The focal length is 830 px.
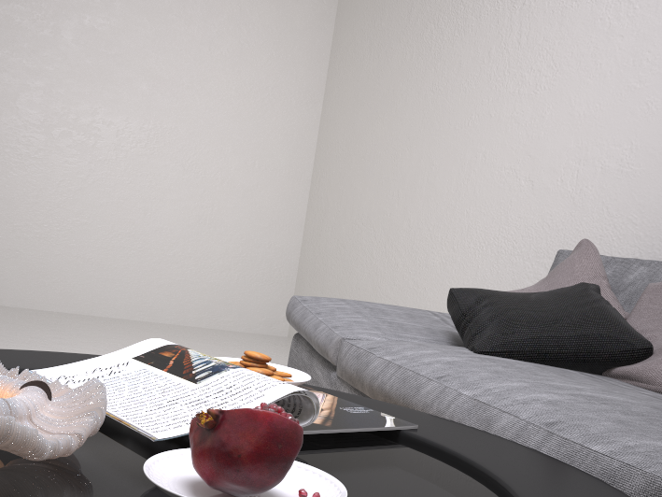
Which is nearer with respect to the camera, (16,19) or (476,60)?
(476,60)

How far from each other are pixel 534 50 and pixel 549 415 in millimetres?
2466

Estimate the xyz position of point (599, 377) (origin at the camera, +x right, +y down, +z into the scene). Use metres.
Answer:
(0.59, 0.28, 1.84)

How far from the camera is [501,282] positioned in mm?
3491

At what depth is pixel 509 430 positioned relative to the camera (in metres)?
1.35

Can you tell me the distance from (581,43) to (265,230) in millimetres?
3006

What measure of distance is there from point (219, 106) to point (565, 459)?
185 inches

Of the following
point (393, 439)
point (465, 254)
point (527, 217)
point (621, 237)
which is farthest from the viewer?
point (465, 254)

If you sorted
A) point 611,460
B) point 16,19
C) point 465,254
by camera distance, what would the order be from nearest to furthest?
point 611,460, point 465,254, point 16,19

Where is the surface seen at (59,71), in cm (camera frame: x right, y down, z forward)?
(-174, -113, 521)

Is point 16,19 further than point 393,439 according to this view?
Yes

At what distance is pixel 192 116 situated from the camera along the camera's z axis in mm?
5539

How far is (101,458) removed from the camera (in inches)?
28.5

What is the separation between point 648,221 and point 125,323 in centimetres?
345

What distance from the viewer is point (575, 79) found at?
10.5ft

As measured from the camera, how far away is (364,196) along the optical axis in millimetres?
4947

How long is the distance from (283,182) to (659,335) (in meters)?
4.05

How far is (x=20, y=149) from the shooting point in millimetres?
5151

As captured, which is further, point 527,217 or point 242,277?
point 242,277

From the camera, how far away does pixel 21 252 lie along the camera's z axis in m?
5.19

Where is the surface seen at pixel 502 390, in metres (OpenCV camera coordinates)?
(0.31, 0.25, 1.50)

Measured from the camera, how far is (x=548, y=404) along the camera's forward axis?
4.62 ft

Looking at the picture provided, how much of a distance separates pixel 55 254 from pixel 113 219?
0.43 m
